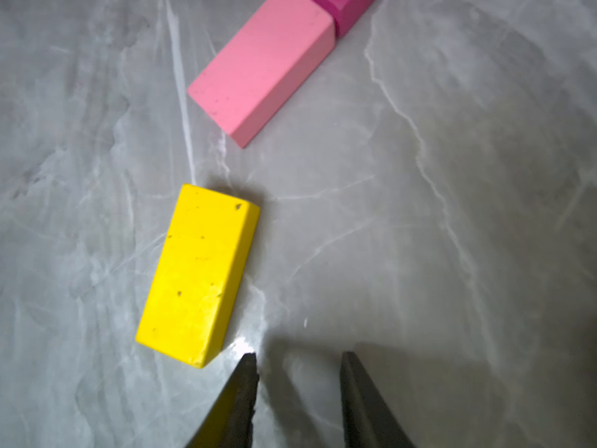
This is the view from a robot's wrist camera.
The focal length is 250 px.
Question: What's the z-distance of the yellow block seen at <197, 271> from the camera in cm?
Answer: 9.6 centimetres

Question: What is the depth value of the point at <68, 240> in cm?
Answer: 12.3 centimetres

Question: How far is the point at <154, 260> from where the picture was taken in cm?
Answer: 11.6 centimetres

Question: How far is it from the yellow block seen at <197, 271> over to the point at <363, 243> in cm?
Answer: 6.6 centimetres

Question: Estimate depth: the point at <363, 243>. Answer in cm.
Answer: 10.3 centimetres

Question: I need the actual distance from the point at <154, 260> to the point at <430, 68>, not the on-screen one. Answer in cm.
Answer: 14.5 centimetres

